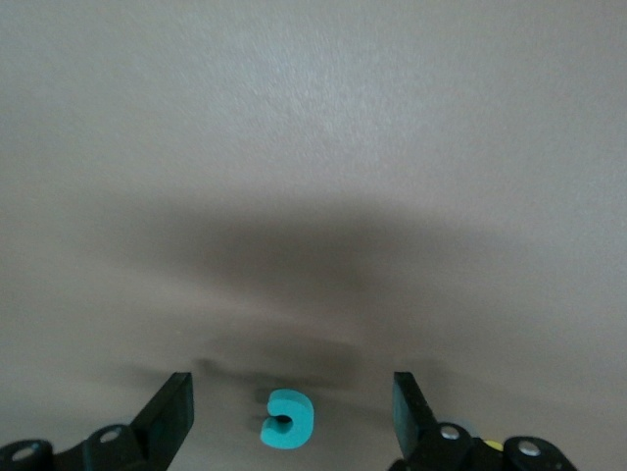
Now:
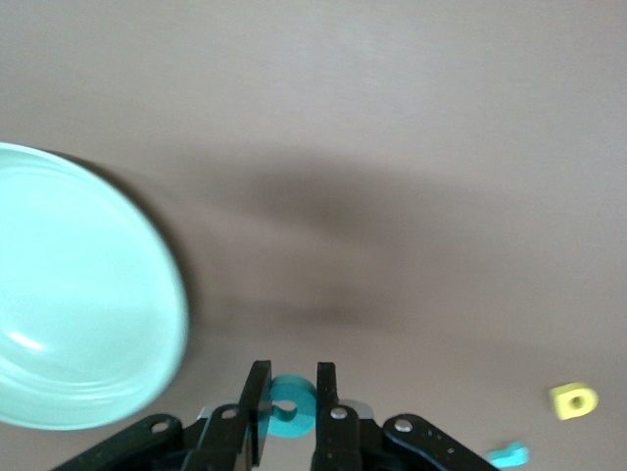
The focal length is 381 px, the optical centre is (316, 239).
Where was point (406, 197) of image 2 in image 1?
[193, 122]
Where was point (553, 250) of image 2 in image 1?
[435, 220]
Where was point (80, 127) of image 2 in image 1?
out of view
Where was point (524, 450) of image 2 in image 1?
out of view
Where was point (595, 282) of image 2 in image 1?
[505, 274]
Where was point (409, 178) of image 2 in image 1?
[196, 89]
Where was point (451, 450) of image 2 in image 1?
on the gripper
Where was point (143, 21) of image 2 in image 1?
out of view
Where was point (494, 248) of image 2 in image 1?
[341, 213]
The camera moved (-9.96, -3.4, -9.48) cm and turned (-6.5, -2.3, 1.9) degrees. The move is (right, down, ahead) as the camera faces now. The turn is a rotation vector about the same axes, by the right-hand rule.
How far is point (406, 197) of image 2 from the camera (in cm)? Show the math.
Match in image 1: (193, 122)
Lens distortion: small
With the camera's turn undone = (193, 122) rotated by (6.5, 2.3, -1.9) degrees = (200, 79)
Parallax in x = 200 − 406 = -206 px
Pixels from centre = 200 − 316 = -116 px
Depth = (focal length × move right − pixels from centre × move ahead) ÷ parallax = (381 × (-9.96) − (-116) × (-9.48)) ÷ (-206) = (-3794.76 − 1099.68) ÷ (-206) = -4894.44 ÷ (-206) = 23.8 cm
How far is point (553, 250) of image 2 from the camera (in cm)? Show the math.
Match in image 1: (435, 220)
Lens distortion: small
With the camera's turn undone = (435, 220) rotated by (6.5, 2.3, -1.9) degrees = (452, 171)
Parallax in x = 452 − 553 = -101 px
Pixels from centre = 452 − 316 = 136 px
Depth = (focal length × move right − pixels from centre × move ahead) ÷ parallax = (381 × (-9.96) − 136 × (-9.48)) ÷ (-101) = (-3794.76 − (-1289.28)) ÷ (-101) = -2505.48 ÷ (-101) = 24.8 cm
